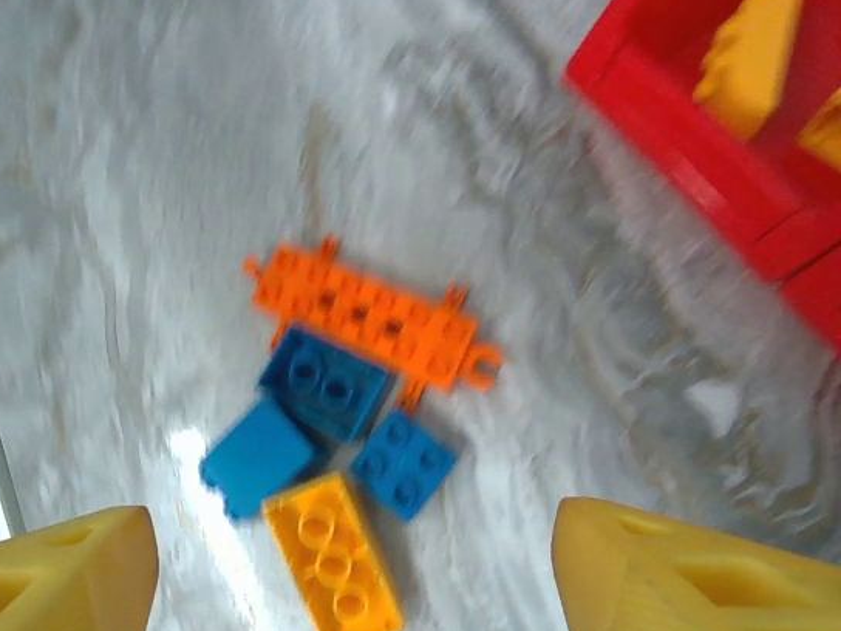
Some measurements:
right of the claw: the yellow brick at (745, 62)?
yes
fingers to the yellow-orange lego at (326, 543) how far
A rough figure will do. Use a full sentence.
Measured at the fingertips, my distance to the yellow-orange lego at (326, 543) is 0.14 metres.
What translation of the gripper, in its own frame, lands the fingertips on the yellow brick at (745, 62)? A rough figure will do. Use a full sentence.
The gripper should go 0.16 metres to the right, 0.06 metres up and 0.18 metres forward.
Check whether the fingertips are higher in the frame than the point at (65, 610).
Yes.
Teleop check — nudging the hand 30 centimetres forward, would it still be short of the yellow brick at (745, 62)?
no
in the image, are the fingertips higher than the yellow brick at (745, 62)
No.
